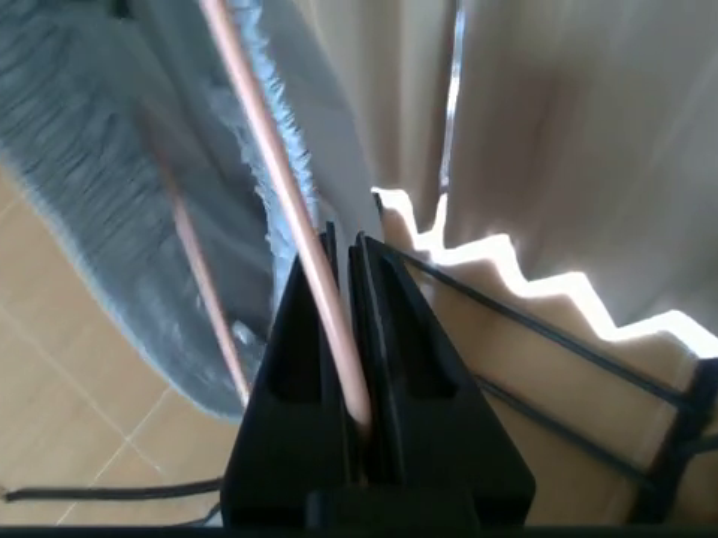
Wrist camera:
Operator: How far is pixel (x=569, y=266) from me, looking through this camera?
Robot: 0.969 m.
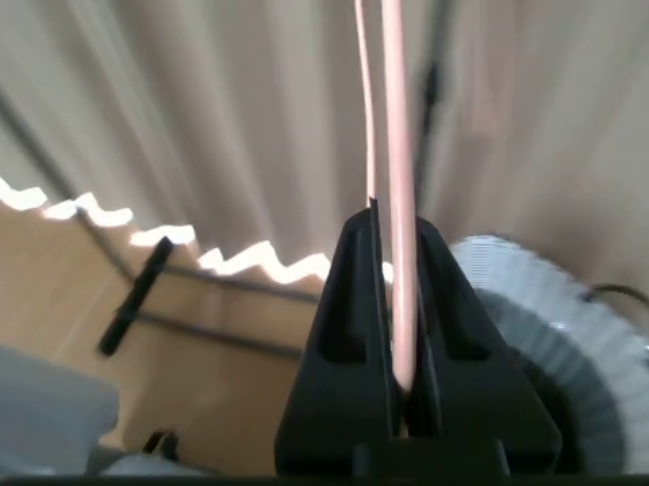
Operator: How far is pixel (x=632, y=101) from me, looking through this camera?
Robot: 0.659 m.
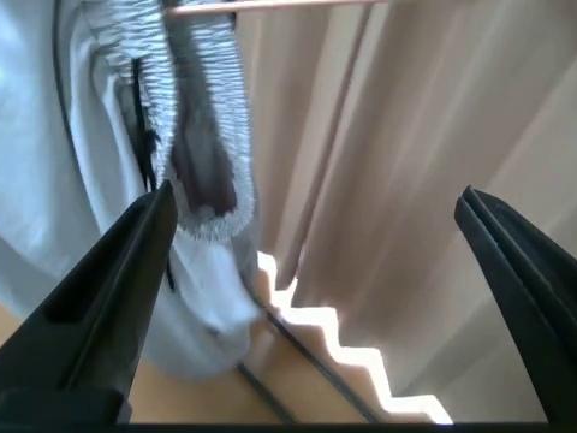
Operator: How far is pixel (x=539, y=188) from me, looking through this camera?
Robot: 0.580 m.
